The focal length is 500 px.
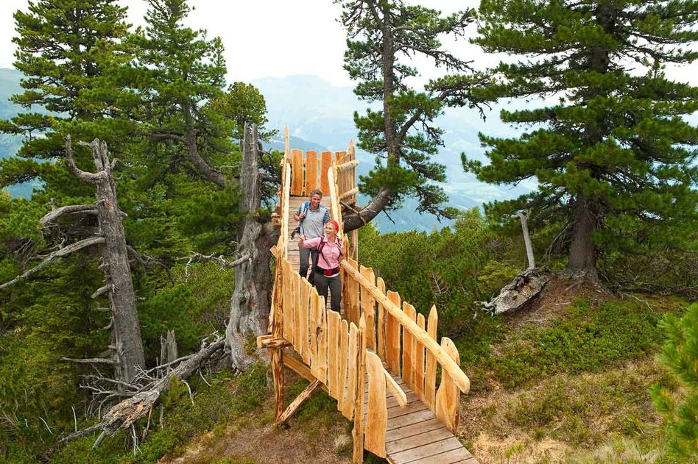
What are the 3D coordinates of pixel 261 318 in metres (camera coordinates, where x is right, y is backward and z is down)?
(-2.32, -12.97, 2.26)

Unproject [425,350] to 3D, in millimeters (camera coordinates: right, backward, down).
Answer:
(1129, -7462, 1751)

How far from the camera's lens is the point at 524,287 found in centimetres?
1182

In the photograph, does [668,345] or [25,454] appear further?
[25,454]

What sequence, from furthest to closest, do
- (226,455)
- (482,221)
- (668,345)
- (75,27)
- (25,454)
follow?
(482,221) > (75,27) > (25,454) > (226,455) > (668,345)

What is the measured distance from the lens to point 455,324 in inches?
437

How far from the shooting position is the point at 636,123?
1072cm

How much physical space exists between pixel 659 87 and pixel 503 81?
305cm

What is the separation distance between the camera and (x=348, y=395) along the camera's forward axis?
22.7 ft

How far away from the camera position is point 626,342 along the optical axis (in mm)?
9810

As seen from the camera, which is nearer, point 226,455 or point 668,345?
point 668,345

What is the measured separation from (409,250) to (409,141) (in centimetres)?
390

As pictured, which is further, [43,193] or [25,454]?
[43,193]

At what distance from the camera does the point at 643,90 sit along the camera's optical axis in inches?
413

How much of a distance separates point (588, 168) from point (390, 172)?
455 centimetres

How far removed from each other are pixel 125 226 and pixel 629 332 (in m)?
12.5

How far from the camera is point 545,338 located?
33.6 feet

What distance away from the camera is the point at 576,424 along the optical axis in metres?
7.71

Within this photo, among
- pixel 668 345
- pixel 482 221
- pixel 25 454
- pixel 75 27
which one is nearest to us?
pixel 668 345

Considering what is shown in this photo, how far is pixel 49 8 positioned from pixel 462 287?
1655 centimetres

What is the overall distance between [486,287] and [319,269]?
19.0 feet

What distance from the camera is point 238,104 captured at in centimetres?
2179

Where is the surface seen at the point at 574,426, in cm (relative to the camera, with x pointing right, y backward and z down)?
(336, -767, 291)
